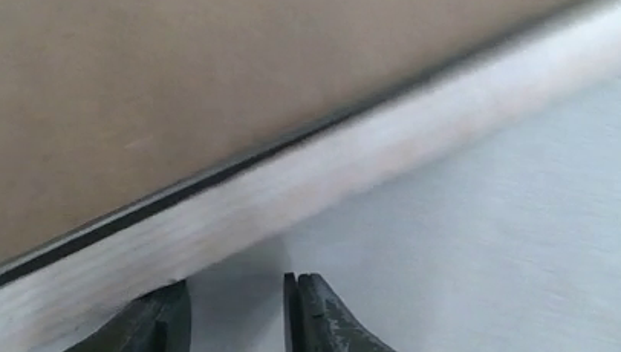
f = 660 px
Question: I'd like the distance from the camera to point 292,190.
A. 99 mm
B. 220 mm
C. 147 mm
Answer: C

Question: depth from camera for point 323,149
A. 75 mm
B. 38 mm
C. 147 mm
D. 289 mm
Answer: C

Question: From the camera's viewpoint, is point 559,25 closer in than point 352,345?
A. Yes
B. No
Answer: B

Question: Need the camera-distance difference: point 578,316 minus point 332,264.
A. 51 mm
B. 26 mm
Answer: B

